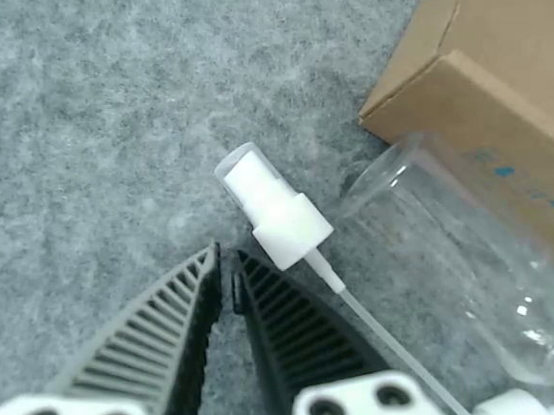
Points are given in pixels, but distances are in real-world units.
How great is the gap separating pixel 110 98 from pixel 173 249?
55 mm

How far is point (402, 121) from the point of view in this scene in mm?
140

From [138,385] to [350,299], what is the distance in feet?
0.274

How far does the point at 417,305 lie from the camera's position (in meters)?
0.152

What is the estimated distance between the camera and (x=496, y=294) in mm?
156

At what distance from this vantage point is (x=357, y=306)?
0.146 meters

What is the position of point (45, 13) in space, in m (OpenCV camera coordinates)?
(-0.078, -0.065, 0.145)

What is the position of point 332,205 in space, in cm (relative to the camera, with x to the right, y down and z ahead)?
(2.0, -0.1, 15.2)

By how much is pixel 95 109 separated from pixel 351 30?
0.317 feet

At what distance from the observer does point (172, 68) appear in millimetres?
149

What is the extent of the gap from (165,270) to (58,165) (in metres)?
0.048

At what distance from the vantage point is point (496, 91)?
11.0 centimetres

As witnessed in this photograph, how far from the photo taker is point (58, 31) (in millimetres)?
145

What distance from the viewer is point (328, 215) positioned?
0.498ft

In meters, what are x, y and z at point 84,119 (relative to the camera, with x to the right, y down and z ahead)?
(-0.063, -0.029, 0.142)

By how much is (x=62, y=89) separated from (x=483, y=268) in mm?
158

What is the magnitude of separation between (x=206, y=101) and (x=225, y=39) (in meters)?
0.024

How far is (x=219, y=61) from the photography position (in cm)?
15.3
